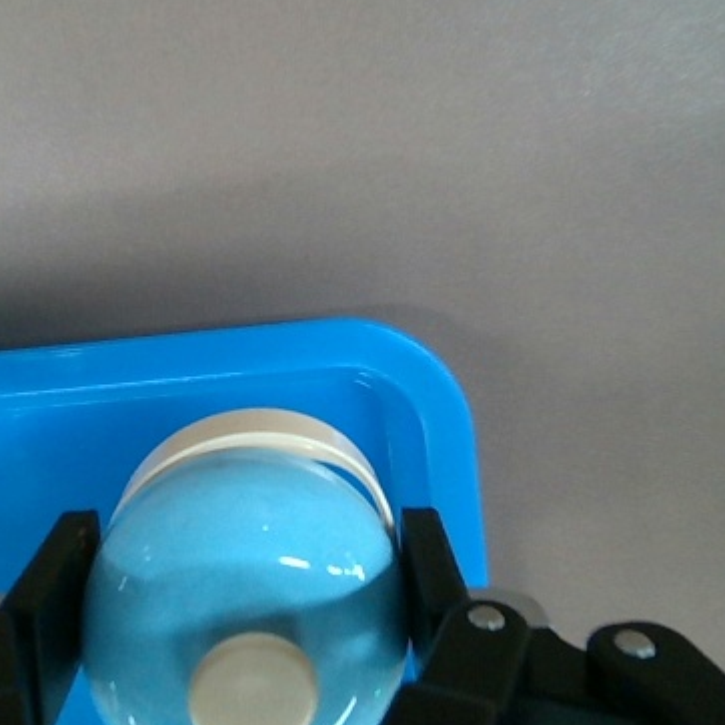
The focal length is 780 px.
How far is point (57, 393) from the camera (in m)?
0.225
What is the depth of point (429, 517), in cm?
14.8
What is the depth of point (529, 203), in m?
0.239
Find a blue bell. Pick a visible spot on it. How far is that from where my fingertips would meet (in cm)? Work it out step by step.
Where the fingertips would meet: at (248, 541), depth ≈ 16.4 cm
Blue bell: at (249, 585), depth ≈ 11.8 cm
Forward = object depth − fingertip depth = 11.8 − 16.4 = -4.6 cm
Right of the fingertips ≈ 0.3 cm
Down from the fingertips ≈ -1.0 cm
Distance = √(forward² + right² + down²) = √((-4.6)² + 0.3² + (-1.0)²) = 4.7 cm
